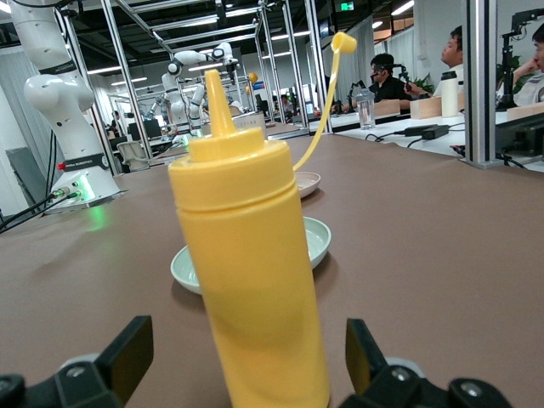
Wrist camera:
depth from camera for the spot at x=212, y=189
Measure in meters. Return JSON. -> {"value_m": 0.139}
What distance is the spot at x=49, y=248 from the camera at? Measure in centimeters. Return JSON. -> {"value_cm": 64.6}
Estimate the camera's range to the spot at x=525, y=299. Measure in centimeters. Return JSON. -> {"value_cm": 26.0}
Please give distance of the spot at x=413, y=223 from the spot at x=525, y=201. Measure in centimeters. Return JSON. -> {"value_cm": 15.7}
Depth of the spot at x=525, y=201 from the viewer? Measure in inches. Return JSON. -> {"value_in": 17.4}
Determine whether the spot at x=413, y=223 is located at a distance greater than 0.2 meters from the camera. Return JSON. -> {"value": true}
